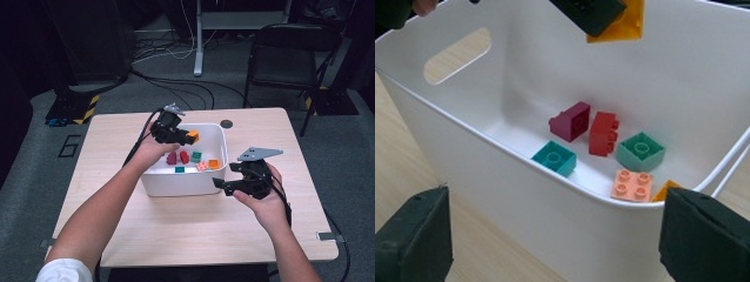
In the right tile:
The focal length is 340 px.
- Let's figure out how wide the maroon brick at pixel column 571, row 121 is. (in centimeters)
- I'd estimate 4.2 cm.
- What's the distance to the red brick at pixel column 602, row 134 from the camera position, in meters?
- Somewhere near 0.322 m.
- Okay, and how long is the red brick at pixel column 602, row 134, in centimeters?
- I'd say 4.4 cm.
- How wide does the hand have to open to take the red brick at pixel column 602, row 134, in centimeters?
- Somewhere near 2.7 cm.
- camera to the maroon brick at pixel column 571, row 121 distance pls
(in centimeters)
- It's about 33.8 cm away.
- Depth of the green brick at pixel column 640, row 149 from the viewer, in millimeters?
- Roughly 323 mm from the viewpoint.
